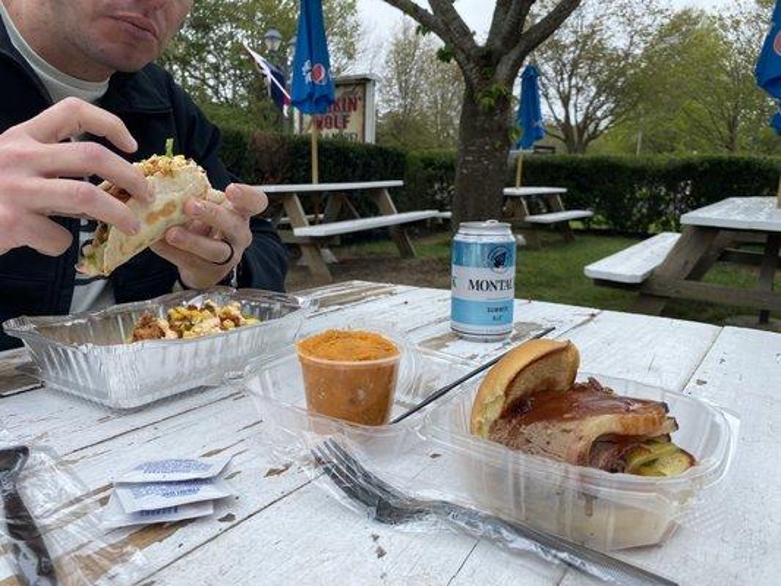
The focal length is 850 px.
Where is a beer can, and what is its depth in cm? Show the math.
Pixel: (482, 280)
Edges: (481, 340), (485, 221)
Apparent size = sqrt((485 - 481)^2 + (340 - 221)^2) = 119 px
True size ≈ 11.7 cm
Depth = focal length * true size / apparent size = 850 * 11.7 / 119 = 83.6 cm
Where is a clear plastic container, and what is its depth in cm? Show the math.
Pixel: (592, 488)
Edges: (454, 470), (721, 479)
Apparent size = sqrt((721 - 454)^2 + (479 - 470)^2) = 267 px
True size ≈ 16.2 cm
Depth = focal length * true size / apparent size = 850 * 16.2 / 267 = 51.6 cm
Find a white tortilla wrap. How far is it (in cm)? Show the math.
Pixel: (150, 216)
Edges: (84, 273), (198, 166)
Apparent size = sqrt((198 - 84)^2 + (273 - 166)^2) = 156 px
True size ≈ 14.4 cm
Depth = focal length * true size / apparent size = 850 * 14.4 / 156 = 78.5 cm
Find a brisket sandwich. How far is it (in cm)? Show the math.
Pixel: (573, 416)
Edges: (482, 381), (693, 460)
Apparent size = sqrt((693 - 482)^2 + (460 - 381)^2) = 225 px
True size ≈ 14.2 cm
Depth = focal length * true size / apparent size = 850 * 14.2 / 225 = 53.6 cm
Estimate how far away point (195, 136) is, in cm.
114.0
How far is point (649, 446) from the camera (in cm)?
52.7
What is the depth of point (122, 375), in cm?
66.4
